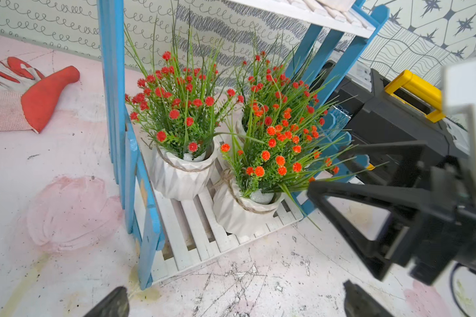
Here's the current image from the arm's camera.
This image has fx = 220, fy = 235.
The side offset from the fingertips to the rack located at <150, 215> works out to 6 centimeters to the left.
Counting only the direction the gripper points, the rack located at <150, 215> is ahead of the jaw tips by 6 centimeters.
